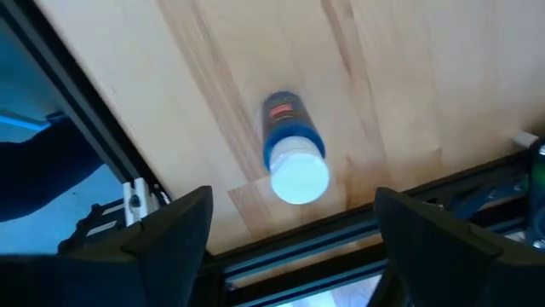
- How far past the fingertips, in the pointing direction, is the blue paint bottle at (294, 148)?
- 2.2 cm
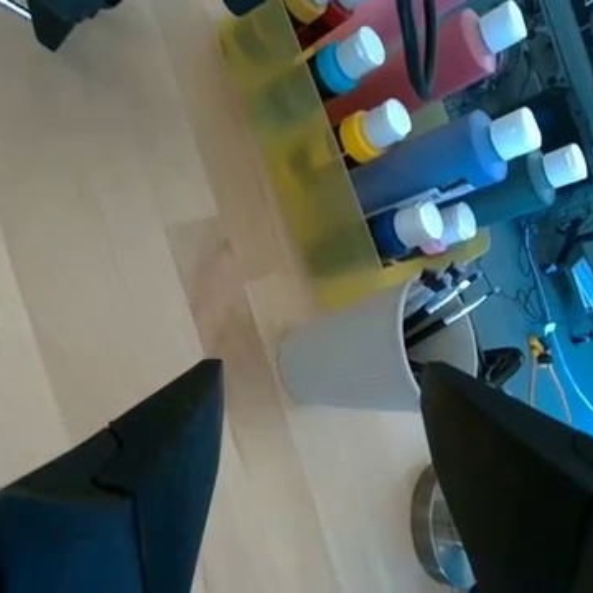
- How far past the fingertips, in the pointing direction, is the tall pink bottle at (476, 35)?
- 31.9 cm
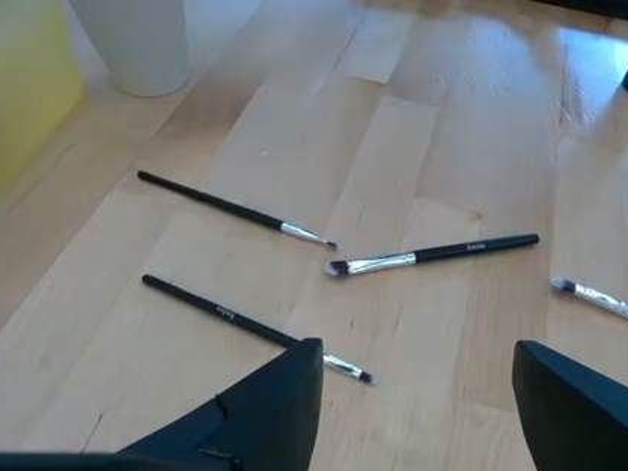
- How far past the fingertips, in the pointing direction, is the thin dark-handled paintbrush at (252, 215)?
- 20.2 cm
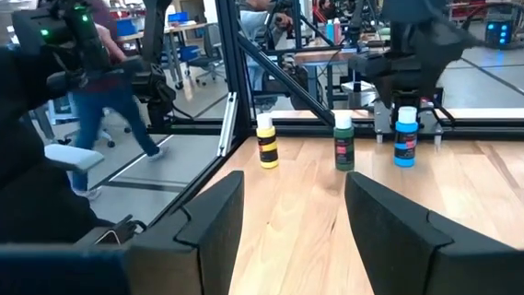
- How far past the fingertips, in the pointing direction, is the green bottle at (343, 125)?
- 37.2 cm
